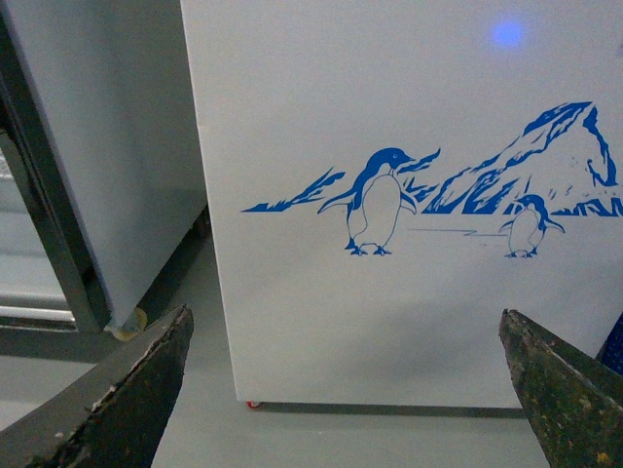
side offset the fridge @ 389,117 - 59 mm right.
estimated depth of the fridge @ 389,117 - 331 mm.
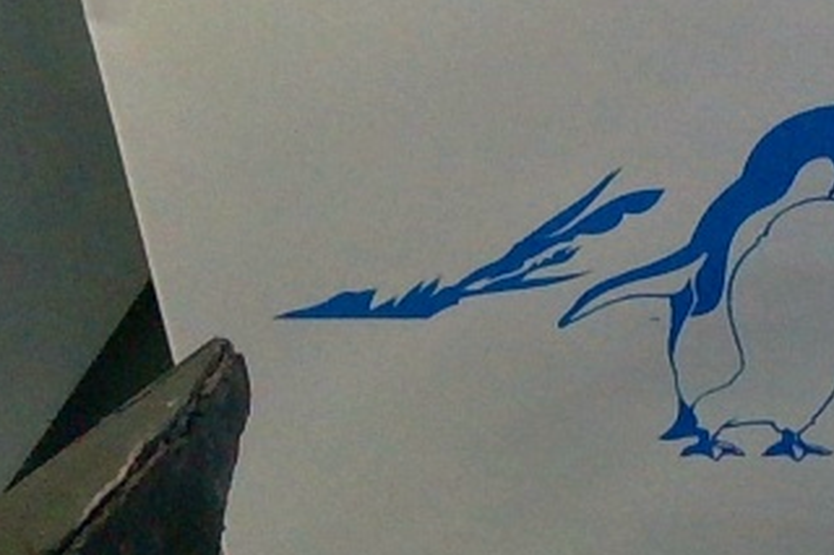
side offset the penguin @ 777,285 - 51 mm right.
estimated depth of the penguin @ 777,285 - 293 mm.
